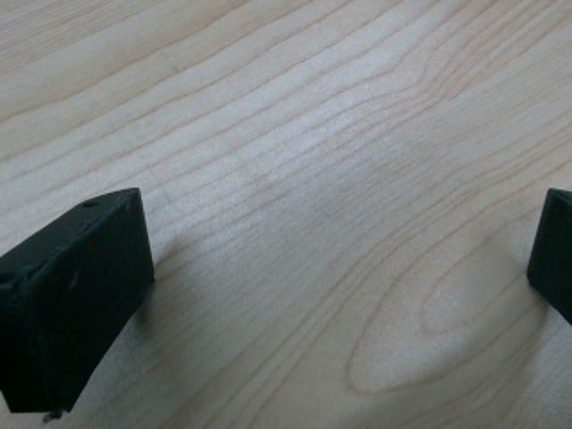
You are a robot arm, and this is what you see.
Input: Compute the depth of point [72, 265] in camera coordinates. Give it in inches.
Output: 2.5 inches.
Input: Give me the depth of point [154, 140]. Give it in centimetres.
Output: 11.5 centimetres.
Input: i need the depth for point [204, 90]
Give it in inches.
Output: 4.7 inches.
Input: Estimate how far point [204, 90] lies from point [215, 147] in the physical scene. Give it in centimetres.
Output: 2.1 centimetres.
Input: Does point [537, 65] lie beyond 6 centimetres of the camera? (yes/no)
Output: Yes.
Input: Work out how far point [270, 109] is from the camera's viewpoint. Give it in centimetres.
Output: 11.7 centimetres.
